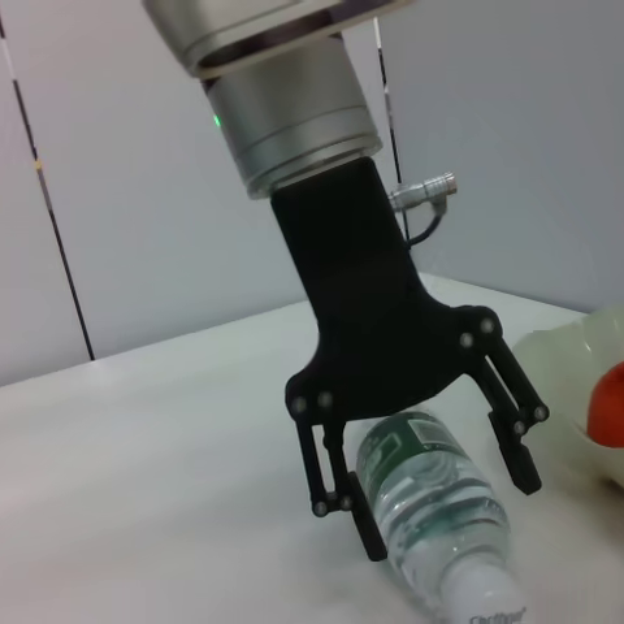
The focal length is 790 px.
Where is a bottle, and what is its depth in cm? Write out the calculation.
Location: (443, 508)
Edge pixels: (387, 545), (500, 504)
Size in pixels = √((500 - 387)² + (545 - 504)²) = 120 px
Physical size ≈ 5.5 cm
Depth = focal length × physical size / size in pixels = 790 × 5.5 / 120 = 36.2 cm
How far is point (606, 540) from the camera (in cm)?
40.0
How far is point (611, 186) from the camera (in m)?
0.68
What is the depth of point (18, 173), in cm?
81.3
